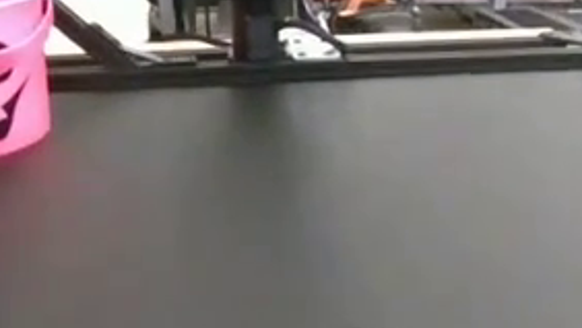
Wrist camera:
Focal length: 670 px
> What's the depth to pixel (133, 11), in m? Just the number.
2.223
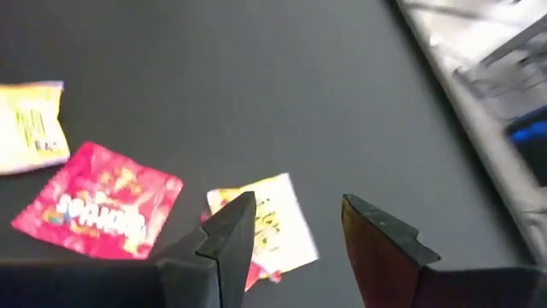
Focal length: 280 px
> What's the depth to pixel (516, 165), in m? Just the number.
1.892
